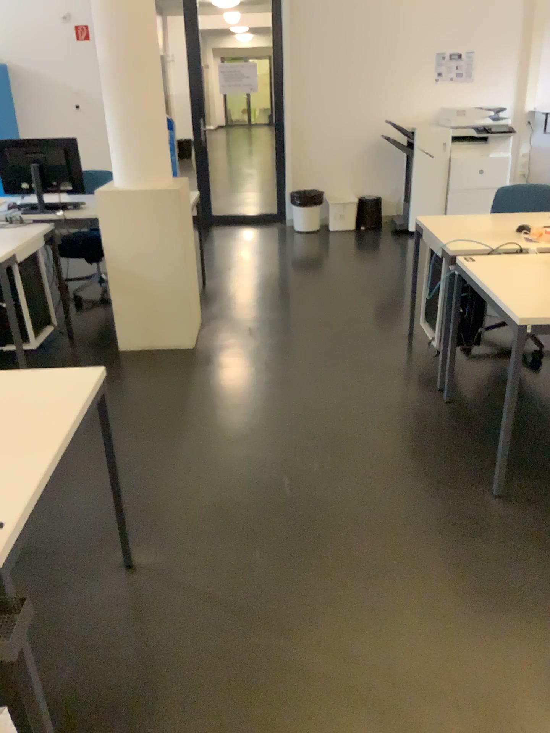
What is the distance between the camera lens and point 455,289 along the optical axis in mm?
2809

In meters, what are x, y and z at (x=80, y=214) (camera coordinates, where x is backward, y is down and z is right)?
(-4.24, -0.99, -1.34)

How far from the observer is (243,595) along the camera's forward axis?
6.32 feet

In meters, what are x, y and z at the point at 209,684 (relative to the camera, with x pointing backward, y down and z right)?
(-1.64, 0.87, -0.17)

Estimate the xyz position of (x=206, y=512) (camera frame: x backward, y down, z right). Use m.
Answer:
(-2.31, 0.58, -0.25)

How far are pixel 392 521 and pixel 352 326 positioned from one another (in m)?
1.98

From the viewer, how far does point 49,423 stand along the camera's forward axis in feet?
4.82

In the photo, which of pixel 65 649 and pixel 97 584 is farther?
pixel 97 584

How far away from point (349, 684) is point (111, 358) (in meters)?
2.51

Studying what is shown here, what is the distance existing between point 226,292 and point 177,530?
279 cm

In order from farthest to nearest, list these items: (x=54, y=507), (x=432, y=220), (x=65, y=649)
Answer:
(x=432, y=220), (x=54, y=507), (x=65, y=649)

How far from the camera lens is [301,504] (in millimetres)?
2342

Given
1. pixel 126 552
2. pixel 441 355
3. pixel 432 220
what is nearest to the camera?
pixel 126 552

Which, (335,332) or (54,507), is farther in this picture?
(335,332)

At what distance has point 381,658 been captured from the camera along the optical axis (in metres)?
1.70

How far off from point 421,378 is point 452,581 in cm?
149

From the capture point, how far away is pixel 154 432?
2854 mm

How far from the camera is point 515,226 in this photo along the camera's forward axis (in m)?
3.23

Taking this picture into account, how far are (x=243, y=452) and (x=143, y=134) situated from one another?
187 cm

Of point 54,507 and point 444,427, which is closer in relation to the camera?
point 54,507

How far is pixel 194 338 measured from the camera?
3.86 m

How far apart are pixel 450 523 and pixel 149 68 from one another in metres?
2.69

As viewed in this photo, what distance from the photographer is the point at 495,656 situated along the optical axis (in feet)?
5.55
